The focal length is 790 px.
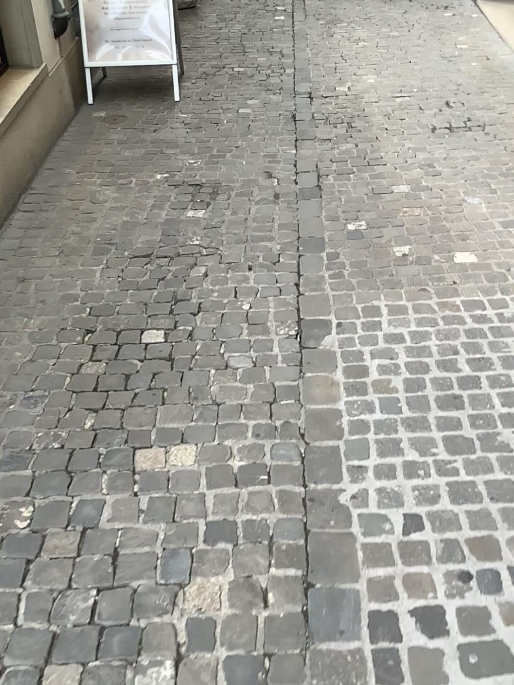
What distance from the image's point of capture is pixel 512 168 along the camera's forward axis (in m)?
4.36

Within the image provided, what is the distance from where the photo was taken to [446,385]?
2.67 meters

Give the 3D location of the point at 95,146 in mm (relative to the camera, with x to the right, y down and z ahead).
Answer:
(-976, -1189, 4809)

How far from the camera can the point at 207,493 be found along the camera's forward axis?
2.31 meters

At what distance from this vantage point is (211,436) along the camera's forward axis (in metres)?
2.52

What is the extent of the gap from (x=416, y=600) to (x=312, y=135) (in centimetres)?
350

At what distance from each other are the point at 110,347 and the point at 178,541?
3.34 ft

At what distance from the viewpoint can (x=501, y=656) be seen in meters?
1.80

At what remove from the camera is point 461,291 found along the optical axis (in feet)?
10.4

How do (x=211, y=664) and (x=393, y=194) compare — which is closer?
(x=211, y=664)

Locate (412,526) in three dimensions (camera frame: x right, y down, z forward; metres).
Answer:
(0.42, 0.50, 2.15)

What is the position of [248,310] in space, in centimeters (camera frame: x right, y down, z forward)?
(-3, -13, 316)

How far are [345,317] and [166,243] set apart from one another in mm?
1060

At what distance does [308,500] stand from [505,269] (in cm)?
158

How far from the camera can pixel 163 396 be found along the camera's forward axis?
8.89ft

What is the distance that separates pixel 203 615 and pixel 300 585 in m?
0.25

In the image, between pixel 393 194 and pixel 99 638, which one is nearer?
pixel 99 638

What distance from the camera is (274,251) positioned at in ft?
11.8

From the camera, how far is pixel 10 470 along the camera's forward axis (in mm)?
2412

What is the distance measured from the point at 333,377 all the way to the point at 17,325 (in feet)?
4.17
